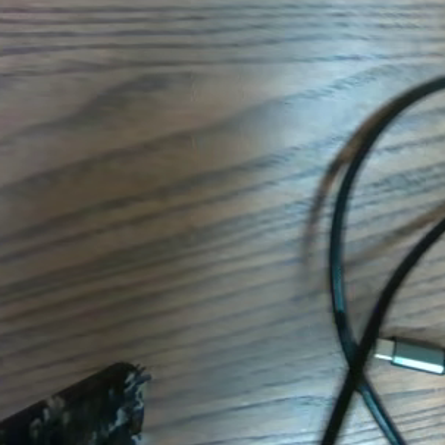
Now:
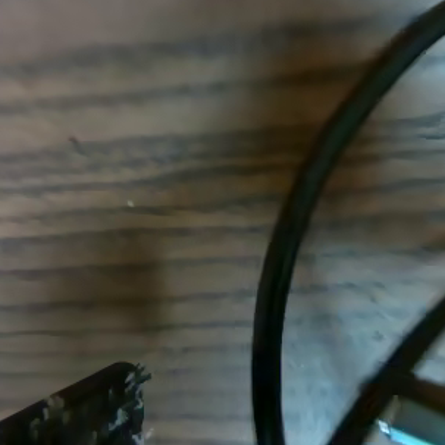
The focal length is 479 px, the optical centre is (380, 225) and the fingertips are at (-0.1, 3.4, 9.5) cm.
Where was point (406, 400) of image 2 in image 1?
[398, 342]
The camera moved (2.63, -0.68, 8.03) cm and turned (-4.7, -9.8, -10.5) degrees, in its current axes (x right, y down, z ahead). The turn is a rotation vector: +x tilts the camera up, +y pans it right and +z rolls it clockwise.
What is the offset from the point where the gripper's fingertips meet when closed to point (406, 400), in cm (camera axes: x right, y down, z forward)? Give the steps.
Same point in image 1: (398, 342)
Lens distortion: small
Corrected for the turn = (398, 342) rotated by (4.7, 9.8, 10.5) degrees = (462, 312)
Shift in y = 312 − 400 = -88 px
Pixels from centre = 312 − 225 = 87 px
Depth = (focal length × move down − pixels from centre × move ahead) / shift = (479 × (-0.68) − 87 × 8.03) / (-88) = (-325.72 − 698.61) / (-88) = -1024.33 / (-88) = 11.6 cm
Right of the camera = (x − centre x) × depth / focal length = (406 − 380) × 11.6 / 479 = 0.6 cm
Down from the camera = (y − centre y) × depth / focal length = (400 − 225) × 11.6 / 479 = 4.2 cm
Offset = (right, down, depth) − fingertips = (0.6, 4.2, 11.6) − (-0.1, 3.4, 9.5) = (0.7, 0.8, 2.1) cm
Is that point where the fingertips would close? maybe
